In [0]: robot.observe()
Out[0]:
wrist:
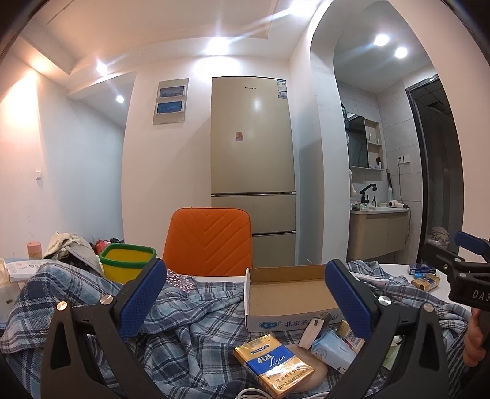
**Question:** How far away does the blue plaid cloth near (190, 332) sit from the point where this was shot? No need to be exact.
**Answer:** 24 cm

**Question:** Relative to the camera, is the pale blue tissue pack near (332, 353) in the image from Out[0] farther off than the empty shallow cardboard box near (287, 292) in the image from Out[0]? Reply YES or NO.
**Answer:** NO

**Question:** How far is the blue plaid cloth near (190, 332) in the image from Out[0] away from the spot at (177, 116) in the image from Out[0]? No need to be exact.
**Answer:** 174 cm

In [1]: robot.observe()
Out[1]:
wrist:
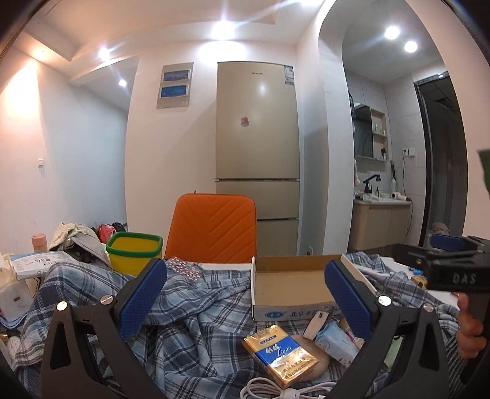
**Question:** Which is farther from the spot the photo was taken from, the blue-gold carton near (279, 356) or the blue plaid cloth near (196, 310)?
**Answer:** the blue plaid cloth

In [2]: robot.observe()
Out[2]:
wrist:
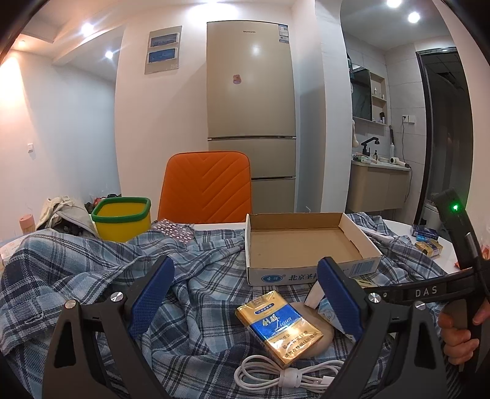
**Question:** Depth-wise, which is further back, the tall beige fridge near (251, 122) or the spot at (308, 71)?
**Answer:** the spot at (308, 71)

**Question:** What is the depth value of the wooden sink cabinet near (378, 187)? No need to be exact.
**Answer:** 129 cm

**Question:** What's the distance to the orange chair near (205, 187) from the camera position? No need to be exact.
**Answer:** 67 cm

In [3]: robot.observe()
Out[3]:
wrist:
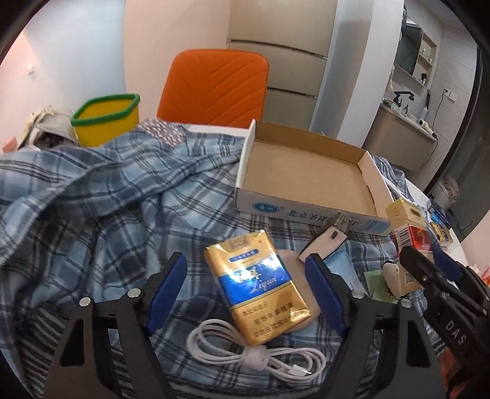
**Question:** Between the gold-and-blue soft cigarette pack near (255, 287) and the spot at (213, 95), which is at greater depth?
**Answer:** the spot at (213, 95)

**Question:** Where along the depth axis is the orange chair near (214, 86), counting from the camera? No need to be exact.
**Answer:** 49 cm

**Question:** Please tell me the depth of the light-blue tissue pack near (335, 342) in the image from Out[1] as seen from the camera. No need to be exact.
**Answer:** 17 cm

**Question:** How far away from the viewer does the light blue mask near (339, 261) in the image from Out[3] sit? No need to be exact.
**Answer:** 15 cm

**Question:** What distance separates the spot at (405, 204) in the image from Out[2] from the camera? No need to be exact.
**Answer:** 145 cm

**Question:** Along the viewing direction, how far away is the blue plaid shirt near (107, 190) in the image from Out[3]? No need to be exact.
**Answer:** 17 cm

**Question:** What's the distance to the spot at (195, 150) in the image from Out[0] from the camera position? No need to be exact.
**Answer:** 158 cm

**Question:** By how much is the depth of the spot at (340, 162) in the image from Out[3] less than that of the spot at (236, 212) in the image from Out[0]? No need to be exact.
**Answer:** 36 cm

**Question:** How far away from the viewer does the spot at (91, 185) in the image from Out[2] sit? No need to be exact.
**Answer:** 236 cm

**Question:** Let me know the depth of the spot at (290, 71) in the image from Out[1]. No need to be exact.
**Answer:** 103 cm

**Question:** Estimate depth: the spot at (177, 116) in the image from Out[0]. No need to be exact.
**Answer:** 154 cm

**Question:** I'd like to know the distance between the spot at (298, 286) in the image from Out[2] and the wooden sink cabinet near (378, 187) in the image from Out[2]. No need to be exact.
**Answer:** 149 cm

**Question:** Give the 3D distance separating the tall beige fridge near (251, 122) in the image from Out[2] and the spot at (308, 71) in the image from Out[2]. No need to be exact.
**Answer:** 79 cm

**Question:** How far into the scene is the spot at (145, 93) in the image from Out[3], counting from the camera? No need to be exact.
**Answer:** 125 cm

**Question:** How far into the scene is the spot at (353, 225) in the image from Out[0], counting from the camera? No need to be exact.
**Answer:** 136 cm

